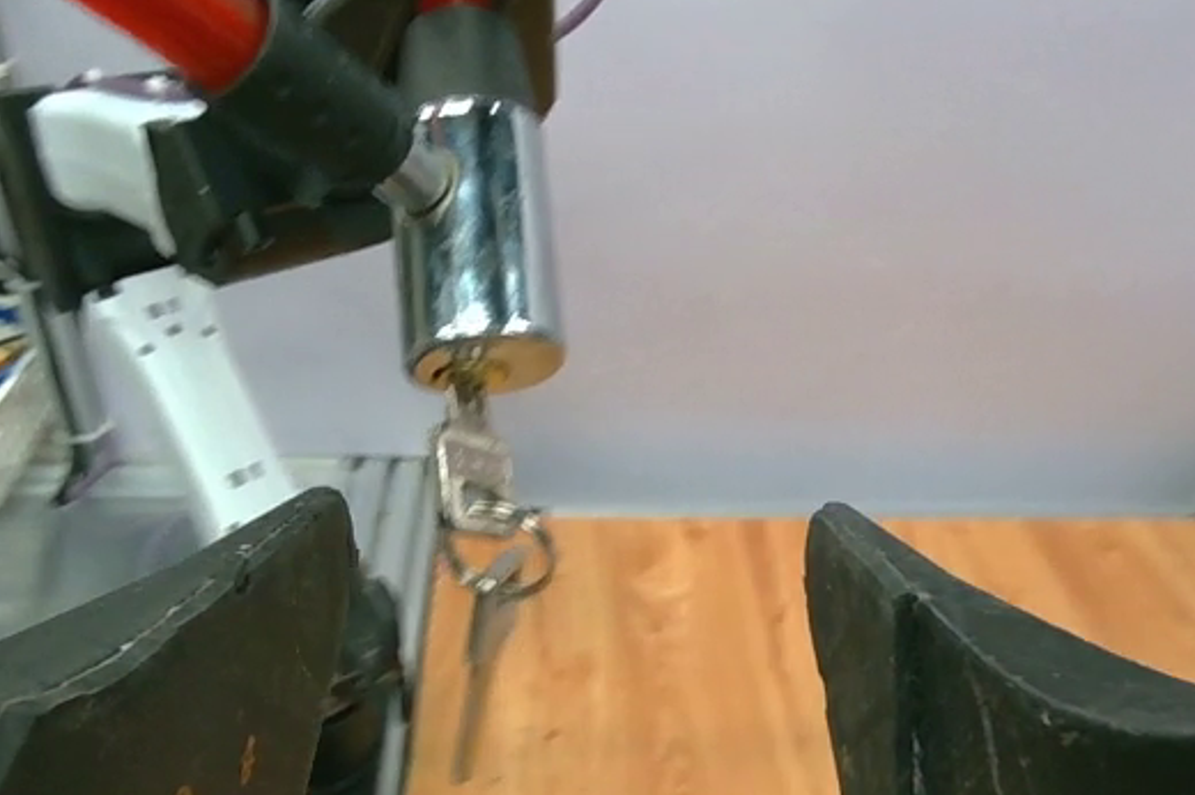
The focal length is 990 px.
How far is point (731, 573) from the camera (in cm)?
76.6
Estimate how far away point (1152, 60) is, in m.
0.696
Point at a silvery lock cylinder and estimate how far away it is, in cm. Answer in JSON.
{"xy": [472, 247], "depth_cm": 14.3}
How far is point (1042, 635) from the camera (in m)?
0.092
